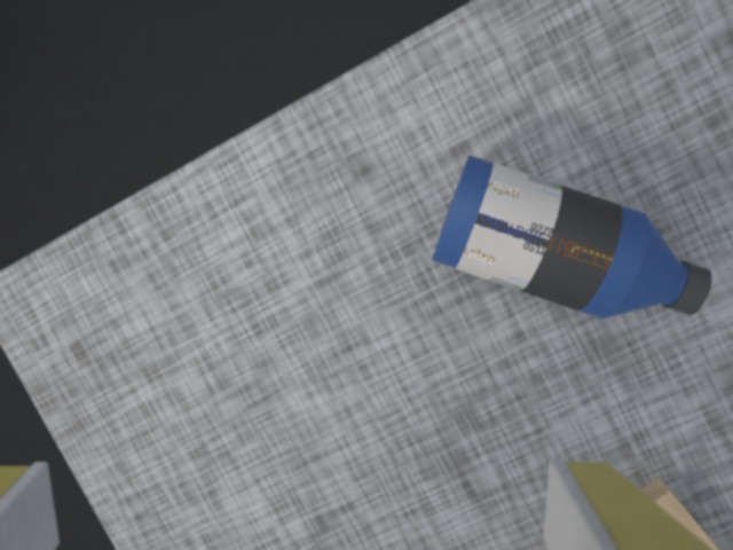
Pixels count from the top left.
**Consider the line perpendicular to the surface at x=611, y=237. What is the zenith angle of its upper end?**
23°

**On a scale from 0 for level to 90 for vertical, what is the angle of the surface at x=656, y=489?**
90°

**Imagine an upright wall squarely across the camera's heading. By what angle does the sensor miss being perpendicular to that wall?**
10°

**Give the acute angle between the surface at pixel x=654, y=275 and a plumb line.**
56°

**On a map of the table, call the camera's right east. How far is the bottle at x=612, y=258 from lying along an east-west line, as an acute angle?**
19°

